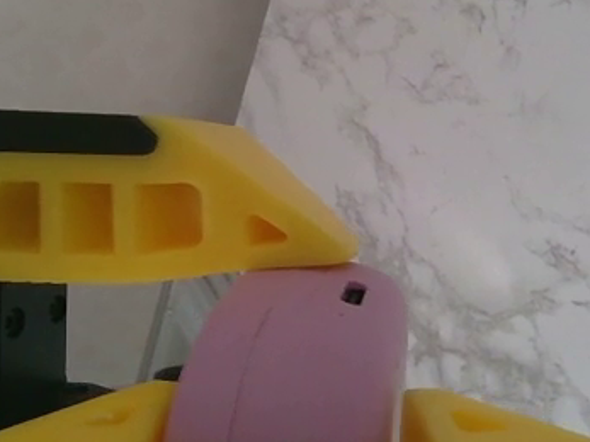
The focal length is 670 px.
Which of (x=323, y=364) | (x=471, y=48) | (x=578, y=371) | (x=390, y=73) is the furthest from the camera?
(x=390, y=73)

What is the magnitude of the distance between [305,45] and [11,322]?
0.50 meters

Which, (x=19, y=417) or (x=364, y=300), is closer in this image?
(x=364, y=300)

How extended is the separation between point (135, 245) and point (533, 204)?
0.33 meters

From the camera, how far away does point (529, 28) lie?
1.273 feet

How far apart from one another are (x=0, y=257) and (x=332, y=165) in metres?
0.47

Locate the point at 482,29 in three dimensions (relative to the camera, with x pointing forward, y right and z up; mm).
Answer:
(419, 121, 124)

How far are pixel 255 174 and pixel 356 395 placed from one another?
0.116 feet

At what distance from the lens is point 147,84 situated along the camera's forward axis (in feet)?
2.29

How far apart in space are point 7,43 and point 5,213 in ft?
1.92

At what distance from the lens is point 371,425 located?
80 mm

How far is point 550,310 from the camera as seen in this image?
1.237 ft

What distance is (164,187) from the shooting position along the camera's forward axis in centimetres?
9.8

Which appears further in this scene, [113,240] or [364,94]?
[364,94]

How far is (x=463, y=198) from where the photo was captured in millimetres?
433

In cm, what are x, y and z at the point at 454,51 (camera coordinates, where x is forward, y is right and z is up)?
(43.9, 10.8, 11.4)

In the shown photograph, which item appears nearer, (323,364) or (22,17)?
(323,364)

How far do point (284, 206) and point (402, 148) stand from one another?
39.8cm

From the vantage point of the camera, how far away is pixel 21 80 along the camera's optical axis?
63.3 centimetres

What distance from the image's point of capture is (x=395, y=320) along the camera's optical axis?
0.09 m

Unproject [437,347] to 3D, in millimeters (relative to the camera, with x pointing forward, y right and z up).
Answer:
(451, 94, -83)

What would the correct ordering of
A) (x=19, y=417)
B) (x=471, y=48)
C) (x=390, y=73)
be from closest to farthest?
1. (x=19, y=417)
2. (x=471, y=48)
3. (x=390, y=73)

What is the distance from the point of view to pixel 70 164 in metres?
0.09
